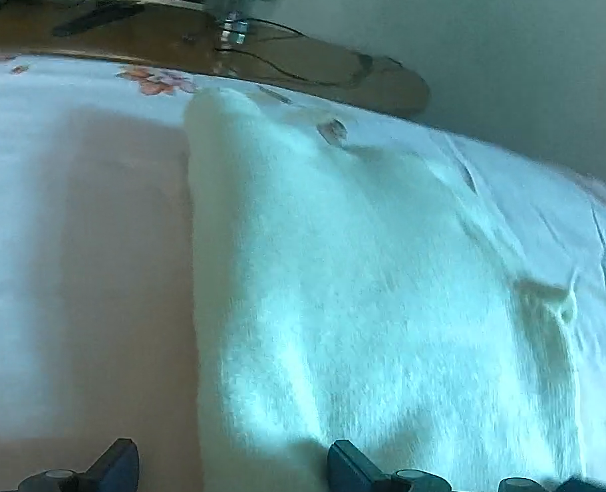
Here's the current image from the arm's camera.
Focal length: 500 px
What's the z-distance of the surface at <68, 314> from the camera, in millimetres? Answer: Approx. 181 millimetres.
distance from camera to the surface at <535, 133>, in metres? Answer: Approx. 1.318 metres.
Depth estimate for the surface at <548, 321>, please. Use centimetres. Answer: Approx. 21.5 centimetres.
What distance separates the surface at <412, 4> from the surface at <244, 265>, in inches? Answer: Approx. 44.1 inches.
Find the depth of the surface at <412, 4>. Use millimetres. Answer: Approx. 1079 millimetres.
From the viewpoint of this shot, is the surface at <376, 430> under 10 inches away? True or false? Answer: True.
